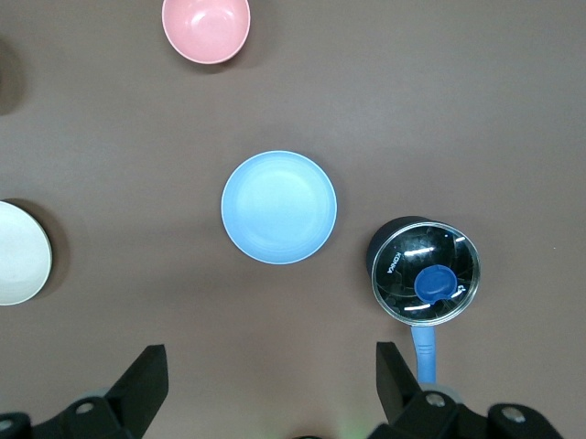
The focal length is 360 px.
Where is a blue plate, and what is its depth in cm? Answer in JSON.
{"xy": [279, 207], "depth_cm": 63.6}
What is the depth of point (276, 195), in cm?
63.2
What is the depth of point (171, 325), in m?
0.683
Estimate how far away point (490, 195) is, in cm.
62.2
